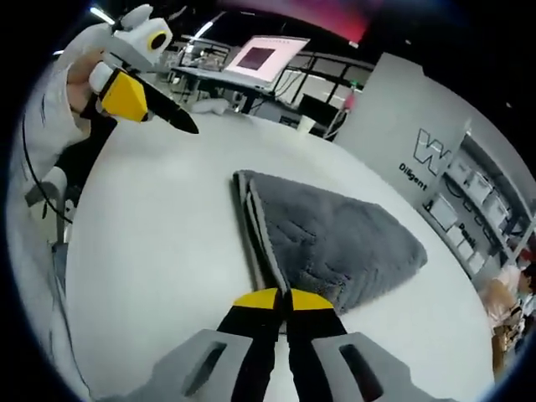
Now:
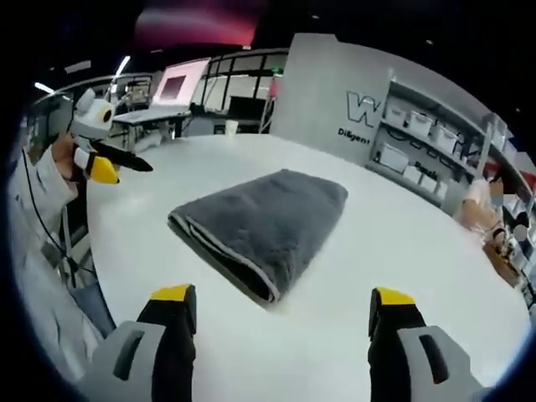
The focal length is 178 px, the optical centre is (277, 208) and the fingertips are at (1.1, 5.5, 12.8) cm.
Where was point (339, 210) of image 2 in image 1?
[412, 271]
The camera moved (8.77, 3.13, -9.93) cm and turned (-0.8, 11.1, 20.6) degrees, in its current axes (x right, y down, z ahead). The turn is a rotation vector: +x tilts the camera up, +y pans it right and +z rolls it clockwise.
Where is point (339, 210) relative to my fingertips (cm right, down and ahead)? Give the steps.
In image 1: (412, 271)
Lens distortion: too large to triangulate
Estimated depth ≈ 35.6 cm
Right of the camera ≈ 12.9 cm
Down from the camera ≈ 0.5 cm
From the fingertips = (right, down, depth) - fingertips = (12.9, 0.5, 35.6) - (1.1, 5.5, 12.8) = (11.8, -5.0, 22.8) cm
Between the fingers? no
